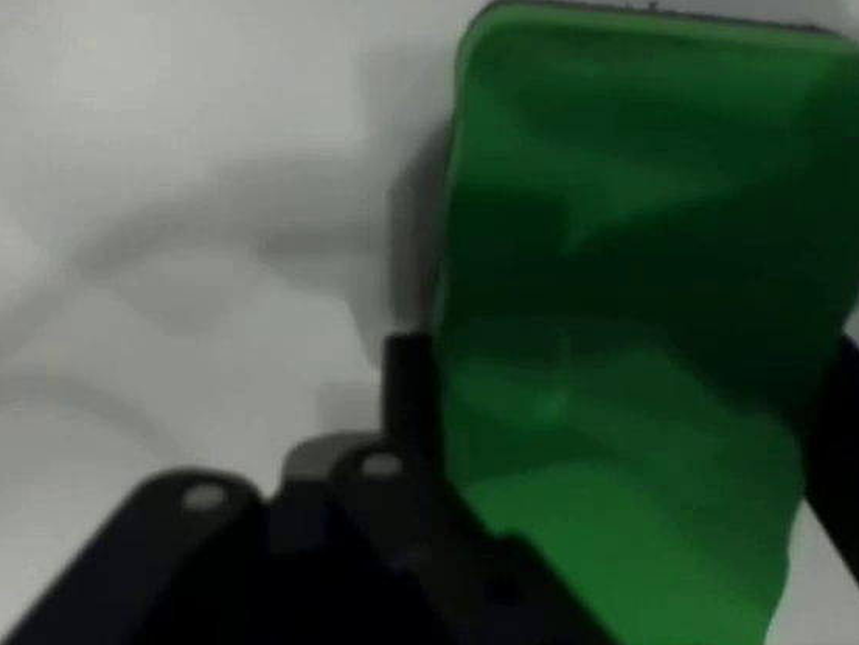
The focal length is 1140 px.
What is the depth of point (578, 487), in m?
0.159
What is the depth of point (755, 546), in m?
0.161
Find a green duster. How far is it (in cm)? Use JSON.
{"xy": [657, 210], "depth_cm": 14.5}
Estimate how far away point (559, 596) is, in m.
0.096
